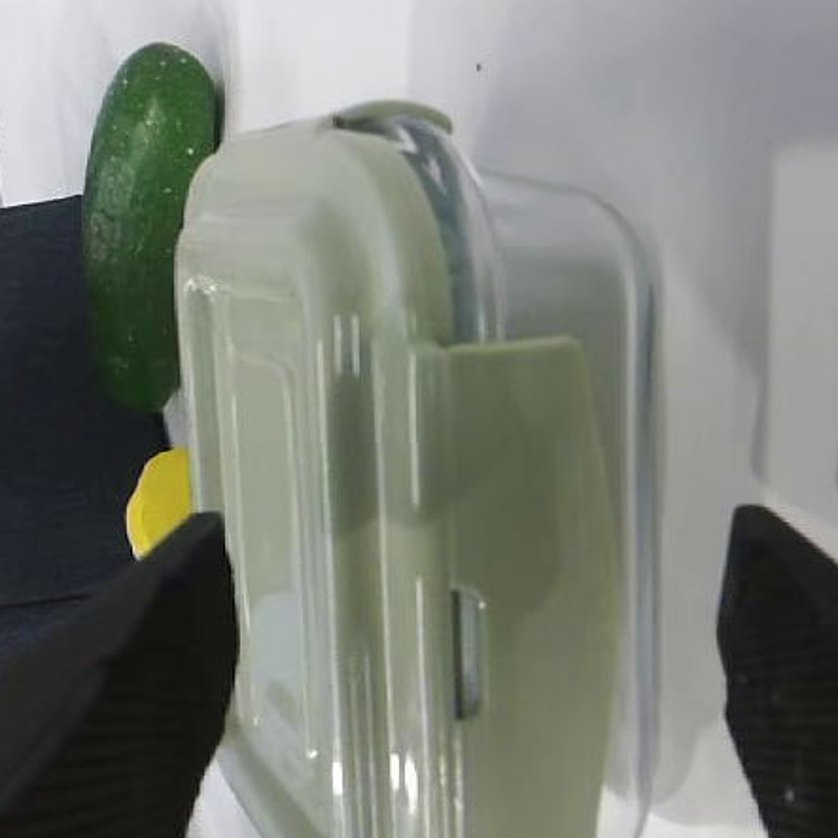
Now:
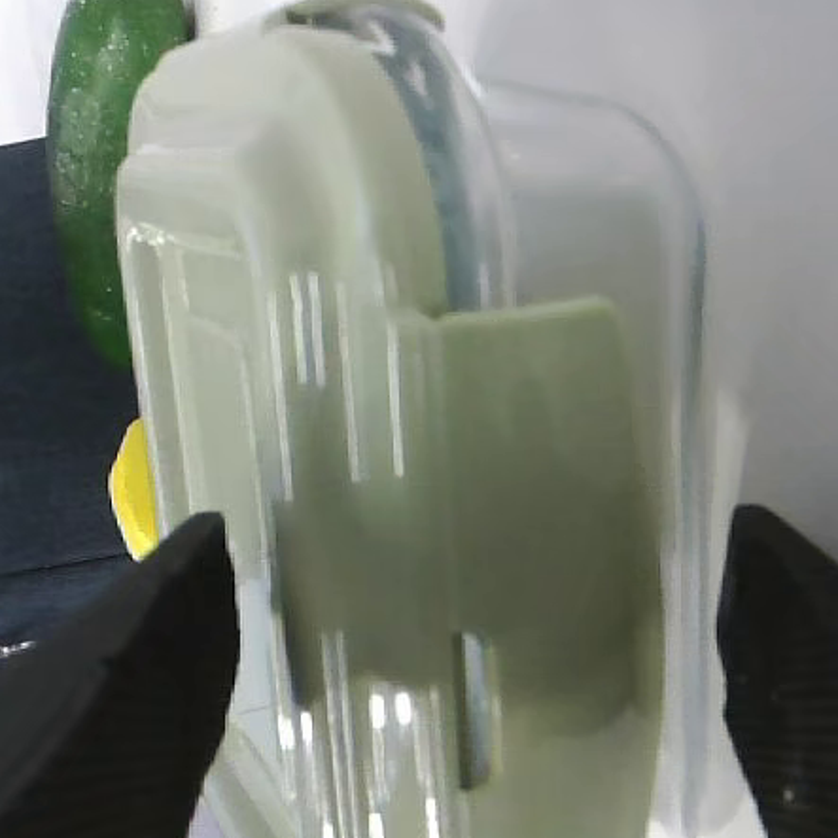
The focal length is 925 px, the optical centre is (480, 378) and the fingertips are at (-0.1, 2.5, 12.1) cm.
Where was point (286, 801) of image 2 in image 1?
[307, 758]
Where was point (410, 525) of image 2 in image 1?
[422, 509]
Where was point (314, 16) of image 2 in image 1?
[355, 121]
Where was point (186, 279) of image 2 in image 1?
[231, 320]
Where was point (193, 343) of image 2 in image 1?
[239, 373]
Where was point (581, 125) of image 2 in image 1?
[558, 210]
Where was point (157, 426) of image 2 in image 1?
[201, 444]
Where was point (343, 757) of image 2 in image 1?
[362, 701]
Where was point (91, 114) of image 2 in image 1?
[126, 180]
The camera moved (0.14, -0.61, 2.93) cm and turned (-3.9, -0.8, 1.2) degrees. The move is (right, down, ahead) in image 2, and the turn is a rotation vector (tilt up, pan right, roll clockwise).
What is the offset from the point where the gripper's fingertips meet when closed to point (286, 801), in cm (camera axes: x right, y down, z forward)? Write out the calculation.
Match in image 1: (307, 758)
Lens distortion: small
With the camera's turn undone = (307, 758) rotated by (3.9, 0.8, -1.2) degrees = (332, 689)
Parallax in y = 689 - 801 = -112 px
Pixels from centre = 689 - 378 = 311 px
Depth = (focal length × move down - pixels from centre × move ahead) / parallax = (925 × (-0.61) - 311 × 2.93) / (-112) = (-564.25 - 911.23) / (-112) = -1475.48 / (-112) = 13.2 cm
Right of the camera = (x - centre x) × depth / focal length = (286 - 480) × 13.2 / 925 = -2.8 cm
Down from the camera = (y - centre y) × depth / focal length = (801 - 378) × 13.2 / 925 = 6.0 cm
Offset = (right, down, depth) - fingertips = (-2.8, 6.0, 13.2) - (-0.1, 2.5, 12.1) = (-2.7, 3.5, 1.1) cm
Between the fingers? no
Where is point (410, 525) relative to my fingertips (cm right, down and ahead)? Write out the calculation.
Match in image 1: (422, 509)
Lens distortion: small
With the camera's turn undone = (422, 509) rotated by (3.9, 0.8, -1.2) degrees = (437, 446)
Parallax in y = 446 - 525 = -79 px
Pixels from centre = 446 - 378 = 68 px
Depth = (focal length × move down - pixels from centre × move ahead) / parallax = (925 × (-0.61) - 68 × 2.93) / (-79) = (-564.25 - 199.24) / (-79) = -763.49 / (-79) = 9.7 cm
Right of the camera = (x - centre x) × depth / focal length = (410 - 480) × 9.7 / 925 = -0.7 cm
Down from the camera = (y - centre y) × depth / focal length = (525 - 378) × 9.7 / 925 = 1.5 cm
Offset = (right, down, depth) - fingertips = (-0.7, 1.5, 9.7) - (-0.1, 2.5, 12.1) = (-0.6, -1.0, -2.4) cm
Between the fingers? no
